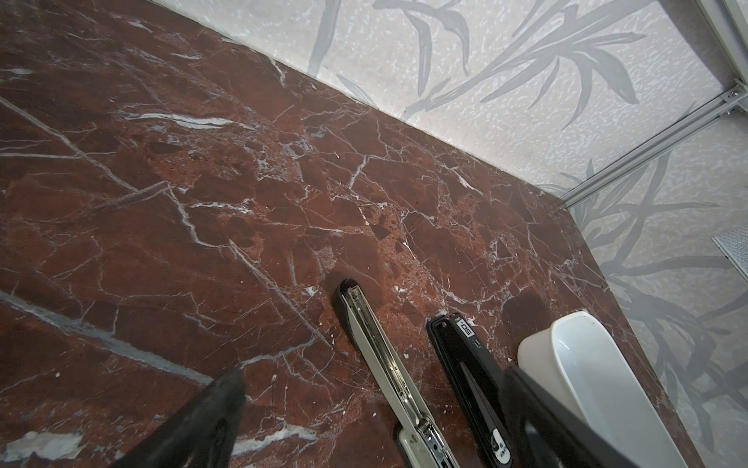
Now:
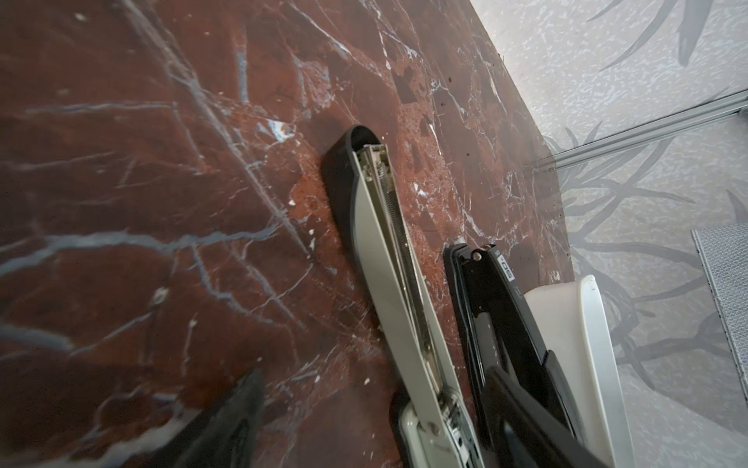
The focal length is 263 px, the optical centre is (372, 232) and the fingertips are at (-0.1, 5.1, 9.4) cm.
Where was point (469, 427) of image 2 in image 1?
[439, 438]
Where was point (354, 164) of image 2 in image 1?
[343, 300]
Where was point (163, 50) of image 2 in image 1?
[265, 279]
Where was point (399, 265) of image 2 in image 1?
[376, 348]
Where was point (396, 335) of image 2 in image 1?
[383, 383]
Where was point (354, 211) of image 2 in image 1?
[349, 321]
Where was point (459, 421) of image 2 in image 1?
[434, 433]
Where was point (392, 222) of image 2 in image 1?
[368, 323]
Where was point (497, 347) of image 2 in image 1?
[474, 386]
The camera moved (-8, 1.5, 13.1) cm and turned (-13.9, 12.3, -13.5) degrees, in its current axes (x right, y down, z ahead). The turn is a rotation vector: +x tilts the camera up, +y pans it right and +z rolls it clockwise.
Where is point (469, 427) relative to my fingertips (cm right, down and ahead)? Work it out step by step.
In image 1: (439, 438)
Lens distortion: small
With the camera's turn undone = (439, 438) rotated by (13.9, -12.3, 13.5) degrees = (341, 351)
Shift in x = 341 - 469 = -128 px
Pixels from centre = 341 - 372 = -31 px
Depth = (focal length × move right - pixels from centre × move ahead) / shift = (263 × (-8) - (-31) × 13.1) / (-128) = (-2104 - (-406.1)) / (-128) = -1697.9 / (-128) = 13.3 cm
Right of the camera ≈ 4.9 cm
Down from the camera ≈ 9.2 cm
From the fingertips = (right, down, depth) - fingertips = (4.9, 9.2, 13.3) - (-0.1, 5.1, 9.4) = (5.0, 4.1, 3.9) cm
Between the fingers? no
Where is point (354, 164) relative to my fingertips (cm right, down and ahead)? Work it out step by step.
In image 1: (343, 300)
Lens distortion: small
With the camera's turn undone = (343, 300) rotated by (13.9, -12.3, 13.5) degrees = (277, 221)
Shift in x = 277 - 354 = -77 px
Pixels from centre = 277 - 372 = -95 px
Depth = (focal length × move right - pixels from centre × move ahead) / shift = (263 × (-8) - (-95) × 13.1) / (-77) = (-2104 - (-1244.5)) / (-77) = -859.5 / (-77) = 11.2 cm
Right of the camera ≈ -0.8 cm
Down from the camera ≈ -2.7 cm
From the fingertips = (right, down, depth) - fingertips = (-0.8, -2.7, 11.2) - (-0.1, 5.1, 9.4) = (-0.7, -7.8, 1.8) cm
Between the fingers? no
